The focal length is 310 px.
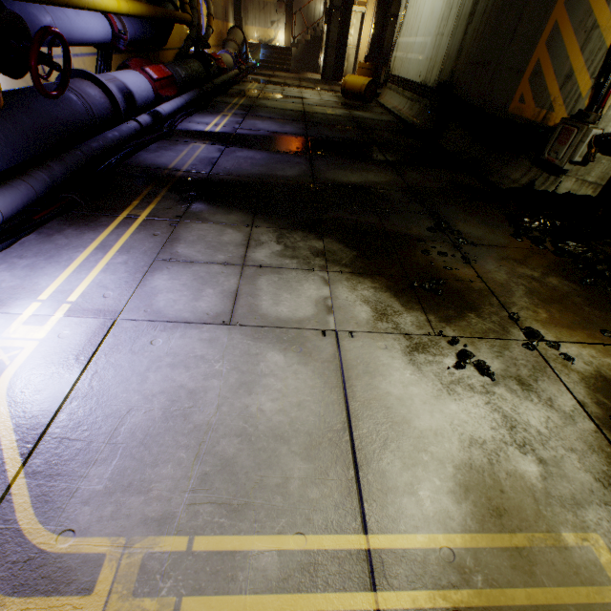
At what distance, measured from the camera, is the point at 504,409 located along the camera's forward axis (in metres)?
1.84

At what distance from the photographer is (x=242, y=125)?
683 centimetres

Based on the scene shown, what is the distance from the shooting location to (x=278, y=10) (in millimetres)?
20375

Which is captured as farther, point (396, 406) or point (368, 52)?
point (368, 52)

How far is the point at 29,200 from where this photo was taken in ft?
9.40

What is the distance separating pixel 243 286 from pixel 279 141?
4.76 m

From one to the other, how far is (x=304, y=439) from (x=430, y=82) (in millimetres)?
11058

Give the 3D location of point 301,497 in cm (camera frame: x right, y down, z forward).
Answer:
(-2, 86, 137)

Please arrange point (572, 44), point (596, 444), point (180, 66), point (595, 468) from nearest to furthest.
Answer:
point (595, 468)
point (596, 444)
point (572, 44)
point (180, 66)

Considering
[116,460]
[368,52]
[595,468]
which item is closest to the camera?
[116,460]

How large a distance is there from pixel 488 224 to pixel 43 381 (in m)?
4.68

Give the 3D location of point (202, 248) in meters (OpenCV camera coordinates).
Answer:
(-0.95, -0.53, 2.84)

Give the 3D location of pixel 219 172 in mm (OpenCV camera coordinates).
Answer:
(-1247, -1923, 4410)

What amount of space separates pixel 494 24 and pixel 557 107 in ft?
10.4

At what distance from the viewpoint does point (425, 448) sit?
160 cm

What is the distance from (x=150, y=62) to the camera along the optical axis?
698cm

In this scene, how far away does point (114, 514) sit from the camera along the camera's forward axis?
4.11 ft

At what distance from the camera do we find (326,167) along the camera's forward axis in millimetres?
5113

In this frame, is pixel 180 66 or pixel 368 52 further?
pixel 368 52

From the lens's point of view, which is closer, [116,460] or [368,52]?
[116,460]

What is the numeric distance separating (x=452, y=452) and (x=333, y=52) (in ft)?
69.9

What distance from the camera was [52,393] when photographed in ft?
5.31

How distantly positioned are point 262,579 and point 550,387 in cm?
203
